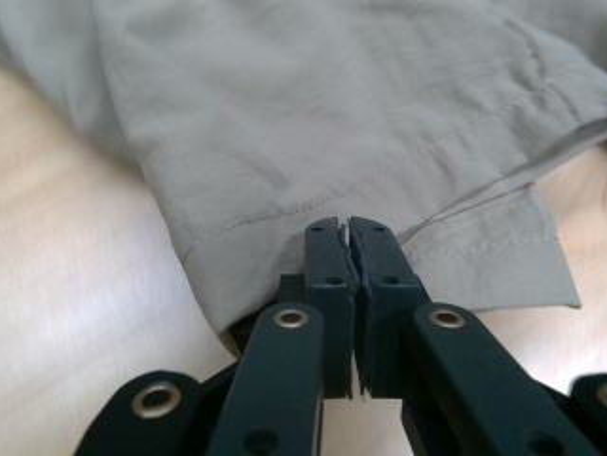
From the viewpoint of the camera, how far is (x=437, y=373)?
0.061 meters

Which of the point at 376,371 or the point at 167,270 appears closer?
the point at 376,371

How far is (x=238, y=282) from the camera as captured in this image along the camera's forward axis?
10.6 cm

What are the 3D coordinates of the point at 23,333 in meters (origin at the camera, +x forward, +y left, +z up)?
(0.126, 0.086, -0.032)

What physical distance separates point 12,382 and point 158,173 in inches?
2.96

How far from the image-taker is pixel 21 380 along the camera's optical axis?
12.1cm

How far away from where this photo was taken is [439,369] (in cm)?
6.0

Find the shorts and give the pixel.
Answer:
[329,122]

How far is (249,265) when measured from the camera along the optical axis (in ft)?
0.363

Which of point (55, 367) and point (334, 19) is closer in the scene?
point (55, 367)

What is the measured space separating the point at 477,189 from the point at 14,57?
18.3cm

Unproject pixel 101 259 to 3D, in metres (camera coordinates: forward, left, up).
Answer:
(0.137, 0.068, -0.010)

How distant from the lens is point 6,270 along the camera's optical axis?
0.133 meters

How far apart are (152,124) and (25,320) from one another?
0.073m

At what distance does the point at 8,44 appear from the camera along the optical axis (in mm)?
161

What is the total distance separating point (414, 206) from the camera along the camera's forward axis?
13.7 cm

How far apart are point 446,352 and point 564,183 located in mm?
132

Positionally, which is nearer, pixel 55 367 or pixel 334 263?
pixel 334 263
